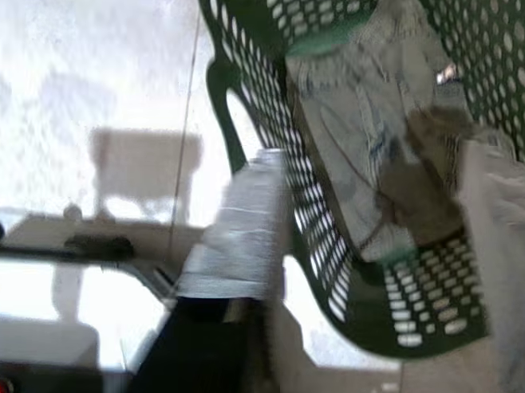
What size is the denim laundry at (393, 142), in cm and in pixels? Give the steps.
True size ≈ 28.8 cm
Edges: (351, 32), (431, 242)
Size in the image = √((431 − 351)² + (242 − 32)²) = 225 px
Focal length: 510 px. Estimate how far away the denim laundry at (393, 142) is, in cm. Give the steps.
Distance from the camera = focal length × true size ÷ size in the image = 510 × 28.8 ÷ 225 = 65.3 cm
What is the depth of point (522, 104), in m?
0.495
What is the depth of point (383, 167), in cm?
64.4
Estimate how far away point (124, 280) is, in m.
0.448
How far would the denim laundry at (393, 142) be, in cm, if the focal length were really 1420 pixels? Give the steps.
Distance from the camera = focal length × true size ÷ size in the image = 1420 × 28.8 ÷ 225 = 181.8 cm
